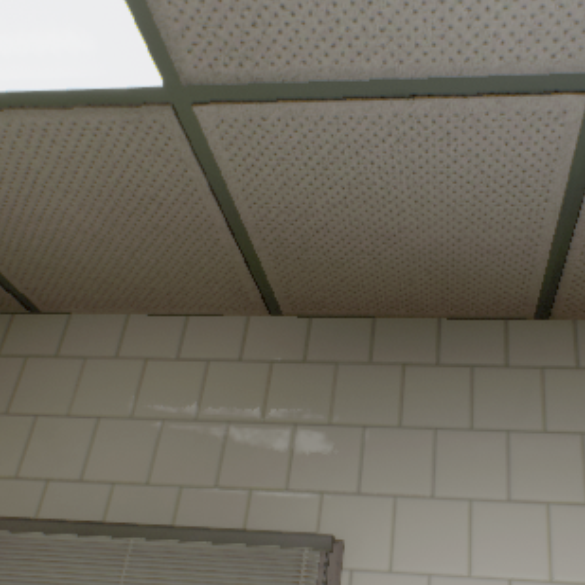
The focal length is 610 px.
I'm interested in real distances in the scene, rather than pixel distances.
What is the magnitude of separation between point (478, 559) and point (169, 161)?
148 centimetres

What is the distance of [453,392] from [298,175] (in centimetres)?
92

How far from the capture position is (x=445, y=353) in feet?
7.15

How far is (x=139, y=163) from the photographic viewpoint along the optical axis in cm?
186

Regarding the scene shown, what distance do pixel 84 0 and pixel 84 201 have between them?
2.20ft

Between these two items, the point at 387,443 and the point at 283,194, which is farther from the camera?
the point at 387,443

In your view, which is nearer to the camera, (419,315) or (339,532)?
(339,532)

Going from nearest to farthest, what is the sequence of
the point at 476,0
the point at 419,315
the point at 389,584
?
the point at 476,0
the point at 389,584
the point at 419,315

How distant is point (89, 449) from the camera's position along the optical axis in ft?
7.48

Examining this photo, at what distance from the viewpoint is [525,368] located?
2.07 m

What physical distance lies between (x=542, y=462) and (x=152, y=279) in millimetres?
1520

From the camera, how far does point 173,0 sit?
4.73 ft

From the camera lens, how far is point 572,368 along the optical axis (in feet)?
6.66

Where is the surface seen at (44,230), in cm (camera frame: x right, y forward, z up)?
(-78, 219, 18)

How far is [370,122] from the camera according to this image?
159cm

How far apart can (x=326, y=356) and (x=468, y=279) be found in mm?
607

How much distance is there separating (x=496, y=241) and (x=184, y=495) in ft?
4.41

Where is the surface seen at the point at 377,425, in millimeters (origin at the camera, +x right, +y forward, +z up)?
(305, 2077, -472)

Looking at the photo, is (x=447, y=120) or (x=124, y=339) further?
(x=124, y=339)

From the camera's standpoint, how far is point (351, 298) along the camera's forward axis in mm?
2226

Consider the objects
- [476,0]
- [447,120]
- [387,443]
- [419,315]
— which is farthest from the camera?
[419,315]

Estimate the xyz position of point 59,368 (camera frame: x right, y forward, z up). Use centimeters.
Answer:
(-89, 252, -32)

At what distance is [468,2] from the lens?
4.28 feet
